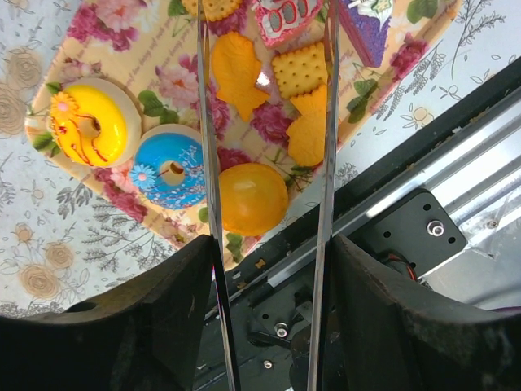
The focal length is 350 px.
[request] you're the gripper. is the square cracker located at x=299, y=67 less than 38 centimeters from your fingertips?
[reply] yes
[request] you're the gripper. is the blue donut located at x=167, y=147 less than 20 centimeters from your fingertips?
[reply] yes
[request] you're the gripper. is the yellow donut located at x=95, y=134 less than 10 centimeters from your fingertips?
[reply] no
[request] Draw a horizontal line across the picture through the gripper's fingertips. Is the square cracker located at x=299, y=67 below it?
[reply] no
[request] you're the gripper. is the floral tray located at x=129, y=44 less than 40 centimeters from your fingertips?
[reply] yes
